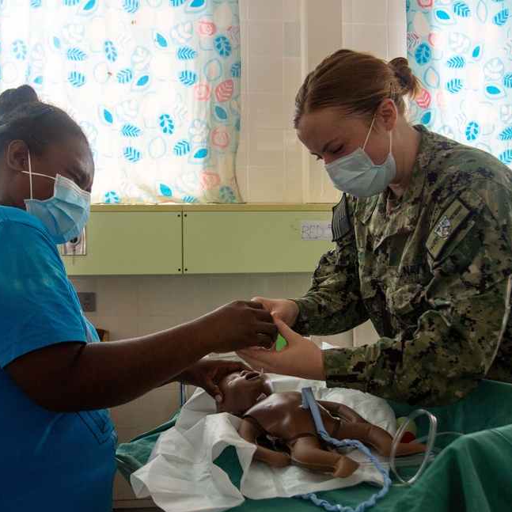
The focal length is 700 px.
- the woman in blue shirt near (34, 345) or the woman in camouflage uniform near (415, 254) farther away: The woman in camouflage uniform.
